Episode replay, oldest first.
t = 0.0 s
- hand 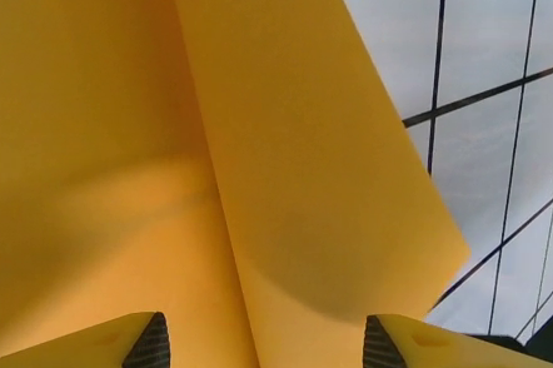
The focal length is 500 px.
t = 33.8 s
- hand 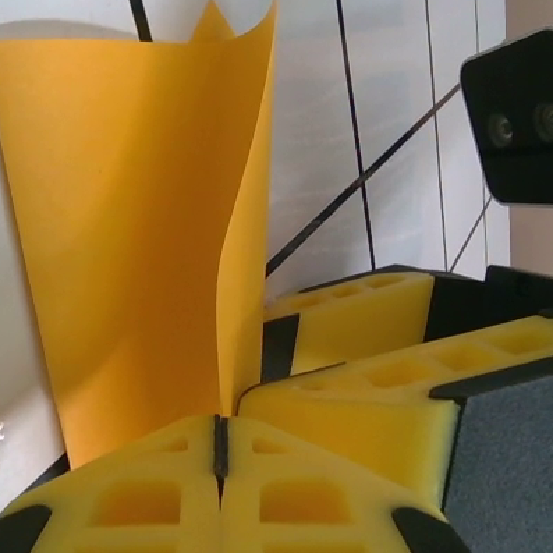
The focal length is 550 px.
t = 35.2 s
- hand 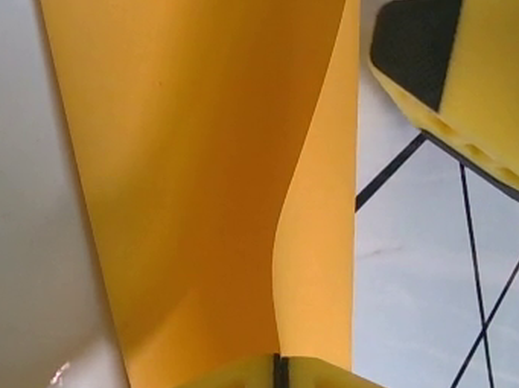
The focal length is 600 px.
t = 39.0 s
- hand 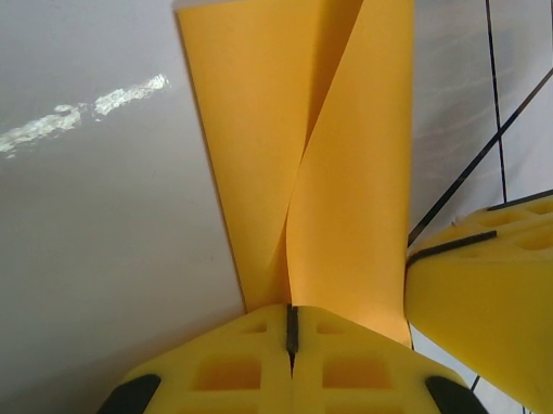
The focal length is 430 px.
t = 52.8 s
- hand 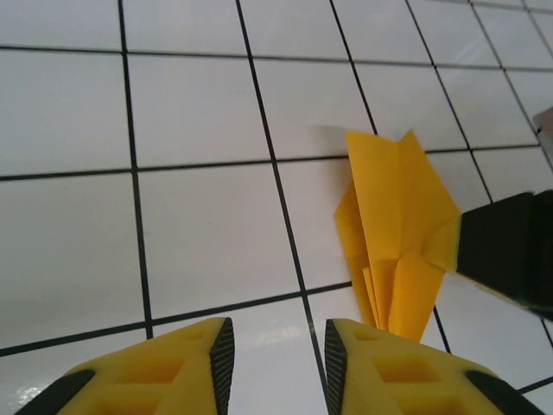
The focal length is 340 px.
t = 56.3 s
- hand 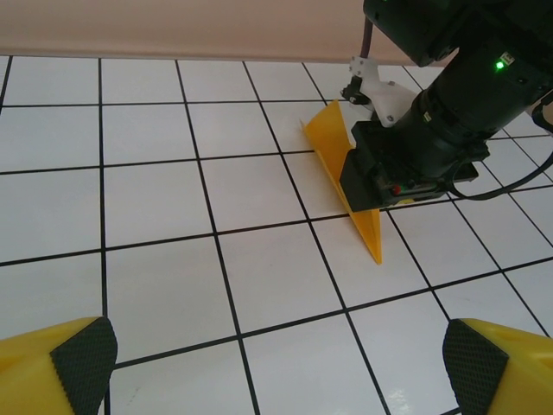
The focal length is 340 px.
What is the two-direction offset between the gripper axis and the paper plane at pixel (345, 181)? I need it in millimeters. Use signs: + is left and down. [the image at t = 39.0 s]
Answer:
-12, -27
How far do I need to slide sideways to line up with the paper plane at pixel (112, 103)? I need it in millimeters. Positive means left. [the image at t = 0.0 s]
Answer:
32
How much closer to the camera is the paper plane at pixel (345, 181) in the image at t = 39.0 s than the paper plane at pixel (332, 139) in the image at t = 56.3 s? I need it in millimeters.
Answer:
296
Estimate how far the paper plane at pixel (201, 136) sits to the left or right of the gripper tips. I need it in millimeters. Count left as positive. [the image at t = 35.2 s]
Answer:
15
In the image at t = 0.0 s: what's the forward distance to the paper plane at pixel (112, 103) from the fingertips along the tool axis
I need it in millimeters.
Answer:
28
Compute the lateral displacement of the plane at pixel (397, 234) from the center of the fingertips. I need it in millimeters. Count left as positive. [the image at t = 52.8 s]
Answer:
-91
